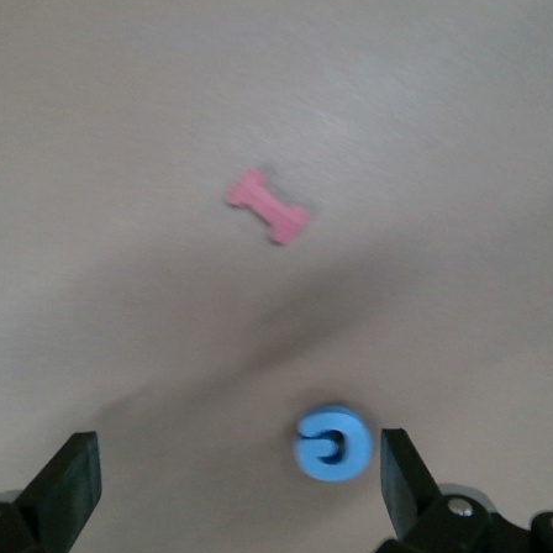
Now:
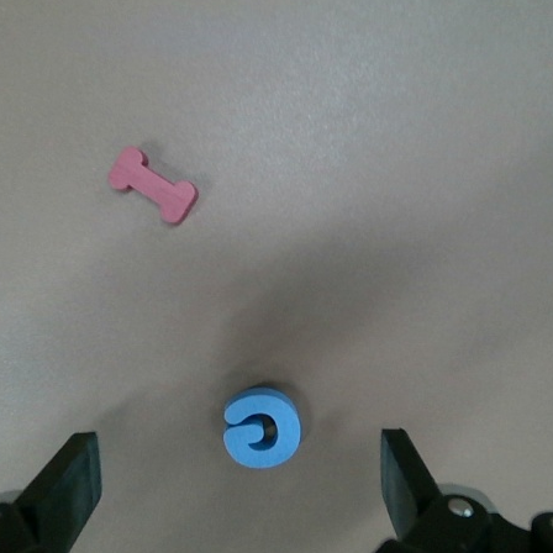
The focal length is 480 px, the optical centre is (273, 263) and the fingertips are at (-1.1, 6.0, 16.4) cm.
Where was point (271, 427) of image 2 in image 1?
[342, 443]
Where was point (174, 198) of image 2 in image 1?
[284, 219]
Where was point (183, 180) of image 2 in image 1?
[296, 205]
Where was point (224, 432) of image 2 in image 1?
[295, 444]
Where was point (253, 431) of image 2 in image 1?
[325, 445]
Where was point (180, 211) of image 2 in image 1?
[290, 233]
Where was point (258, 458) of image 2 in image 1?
[328, 471]
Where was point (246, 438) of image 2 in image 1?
[317, 452]
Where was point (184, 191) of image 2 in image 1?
[295, 215]
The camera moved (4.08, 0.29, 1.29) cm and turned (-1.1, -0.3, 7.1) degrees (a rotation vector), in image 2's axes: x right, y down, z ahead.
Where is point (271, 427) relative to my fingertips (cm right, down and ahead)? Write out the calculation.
Match in image 1: (342, 443)
Lens distortion: small
With the camera's turn undone = (342, 443) rotated by (1.1, 0.3, -7.1) degrees = (365, 423)
Parallax in x = 365 - 271 = 94 px
Pixels from centre = 365 - 273 = 92 px
Depth = (focal length * move right - pixels from centre * move ahead) / parallax = (480 * 4.08 - 92 * 1.29) / 94 = (1958.4 - 118.68) / 94 = 1839.72 / 94 = 19.6 cm
Right of the camera = (x - centre x) * depth / focal length = (271 - 273) * 19.6 / 480 = -0.1 cm
Down from the camera = (y - centre y) * depth / focal length = (427 - 263) * 19.6 / 480 = 6.7 cm
From the fingertips = (right, down, depth) - fingertips = (-0.1, 6.7, 19.6) - (-1.1, 6.0, 16.4) = (1.0, 0.7, 3.2) cm
Between the fingers? no
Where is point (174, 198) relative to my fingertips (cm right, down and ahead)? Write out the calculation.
Match in image 1: (284, 219)
Lens distortion: small
With the camera's turn undone = (284, 219) rotated by (1.1, 0.3, -7.1) degrees = (280, 209)
Parallax in x = 280 - 174 = 106 px
Pixels from centre = 280 - 273 = 7 px
Depth = (focal length * move right - pixels from centre * move ahead) / parallax = (480 * 4.08 - 7 * 1.29) / 106 = (1958.4 - 9.03) / 106 = 1949.37 / 106 = 18.4 cm
Right of the camera = (x - centre x) * depth / focal length = (174 - 273) * 18.4 / 480 = -3.8 cm
Down from the camera = (y - centre y) * depth / focal length = (198 - 263) * 18.4 / 480 = -2.5 cm
From the fingertips = (right, down, depth) - fingertips = (-3.8, -2.5, 18.4) - (-1.1, 6.0, 16.4) = (-2.7, -8.5, 2.0) cm
Between the fingers? no
